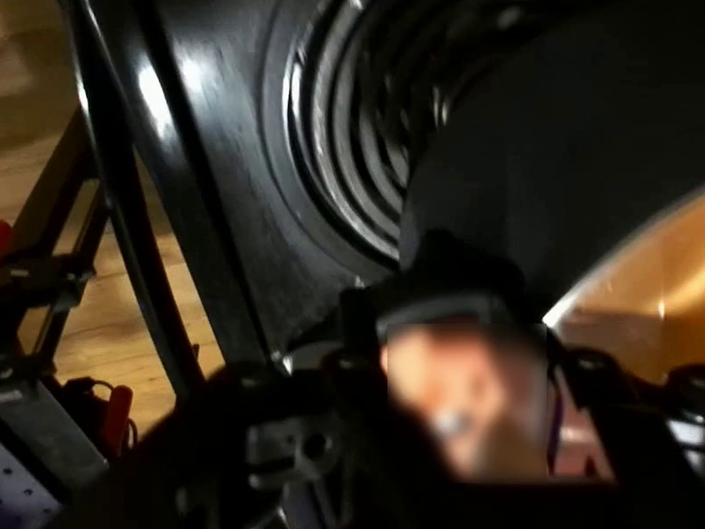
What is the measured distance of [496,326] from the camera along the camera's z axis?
0.517 feet

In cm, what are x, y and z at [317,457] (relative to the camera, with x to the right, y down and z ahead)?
(-0.7, 3.6, 12.1)

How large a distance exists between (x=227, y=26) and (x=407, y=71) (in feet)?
0.274

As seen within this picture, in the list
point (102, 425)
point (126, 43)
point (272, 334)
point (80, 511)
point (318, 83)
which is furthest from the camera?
point (102, 425)

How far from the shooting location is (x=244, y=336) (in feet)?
1.239

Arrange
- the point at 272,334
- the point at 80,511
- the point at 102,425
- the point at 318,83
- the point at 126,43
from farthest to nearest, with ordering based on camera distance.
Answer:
the point at 102,425, the point at 272,334, the point at 318,83, the point at 126,43, the point at 80,511

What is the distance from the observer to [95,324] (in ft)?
4.845

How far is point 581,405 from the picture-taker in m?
0.116

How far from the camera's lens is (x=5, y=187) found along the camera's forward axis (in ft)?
4.070

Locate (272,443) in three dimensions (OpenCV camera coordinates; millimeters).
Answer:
(-15, 32, 116)

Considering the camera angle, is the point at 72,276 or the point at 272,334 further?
the point at 72,276

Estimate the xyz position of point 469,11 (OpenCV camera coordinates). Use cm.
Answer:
(5.1, -11.2, 29.0)

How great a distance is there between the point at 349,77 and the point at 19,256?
0.359m

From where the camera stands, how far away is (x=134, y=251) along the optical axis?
42.2 centimetres

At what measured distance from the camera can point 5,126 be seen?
1172 mm

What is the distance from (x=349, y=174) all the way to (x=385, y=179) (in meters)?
0.019

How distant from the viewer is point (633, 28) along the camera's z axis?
0.820 feet

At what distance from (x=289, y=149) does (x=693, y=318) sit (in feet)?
0.677

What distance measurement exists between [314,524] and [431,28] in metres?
0.368

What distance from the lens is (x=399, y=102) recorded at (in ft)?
1.012

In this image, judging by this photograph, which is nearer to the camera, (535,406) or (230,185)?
(535,406)

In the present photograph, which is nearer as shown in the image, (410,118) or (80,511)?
(80,511)

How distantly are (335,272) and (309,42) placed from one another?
0.131 metres
